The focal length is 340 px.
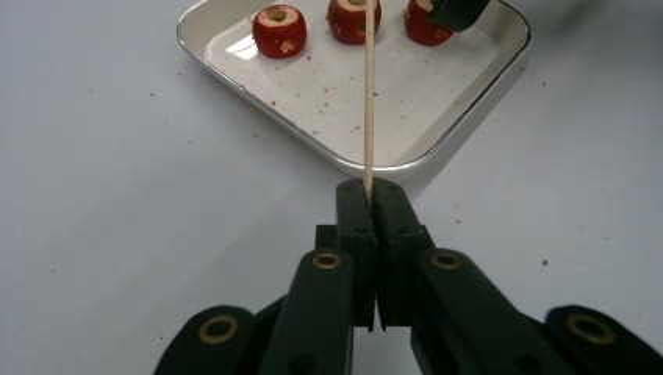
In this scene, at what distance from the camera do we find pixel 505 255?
13.5cm

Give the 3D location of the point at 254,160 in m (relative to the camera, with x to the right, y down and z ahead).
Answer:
(-0.035, -0.012, 0.155)

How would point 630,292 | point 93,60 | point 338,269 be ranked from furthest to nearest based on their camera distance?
point 93,60 > point 630,292 > point 338,269

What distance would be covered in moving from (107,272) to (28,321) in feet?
0.088

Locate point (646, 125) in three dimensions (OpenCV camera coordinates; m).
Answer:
(0.164, -0.032, 0.174)

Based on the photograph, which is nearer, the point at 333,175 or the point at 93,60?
the point at 333,175

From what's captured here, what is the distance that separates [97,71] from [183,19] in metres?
0.055

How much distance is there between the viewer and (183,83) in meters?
0.178

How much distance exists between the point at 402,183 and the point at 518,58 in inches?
3.58

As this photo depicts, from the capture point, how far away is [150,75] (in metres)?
0.180

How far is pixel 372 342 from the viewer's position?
115 millimetres

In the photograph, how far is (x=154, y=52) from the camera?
0.622 ft

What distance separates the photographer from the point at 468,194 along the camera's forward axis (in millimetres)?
149

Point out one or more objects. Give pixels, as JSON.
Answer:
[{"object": "thin wooden skewer", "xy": [368, 94]}]

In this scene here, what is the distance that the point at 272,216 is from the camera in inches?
5.52

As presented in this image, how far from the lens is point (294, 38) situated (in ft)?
0.580

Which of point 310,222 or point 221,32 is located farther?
point 221,32
